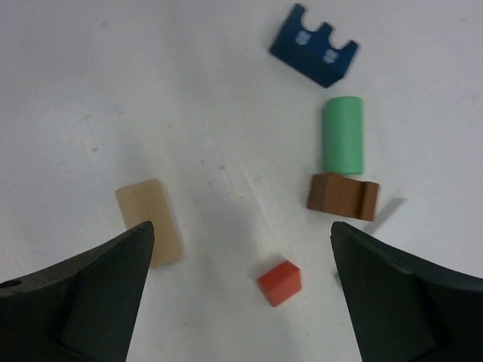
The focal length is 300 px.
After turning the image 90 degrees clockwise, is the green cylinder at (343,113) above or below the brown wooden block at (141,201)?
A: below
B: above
A
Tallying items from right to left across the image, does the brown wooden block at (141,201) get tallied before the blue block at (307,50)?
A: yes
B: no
B
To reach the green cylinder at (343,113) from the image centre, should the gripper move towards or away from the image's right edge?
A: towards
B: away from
A
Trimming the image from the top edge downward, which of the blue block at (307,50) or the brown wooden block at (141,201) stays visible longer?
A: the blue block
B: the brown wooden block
B
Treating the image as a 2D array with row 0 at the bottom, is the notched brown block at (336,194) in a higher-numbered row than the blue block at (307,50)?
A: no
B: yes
A
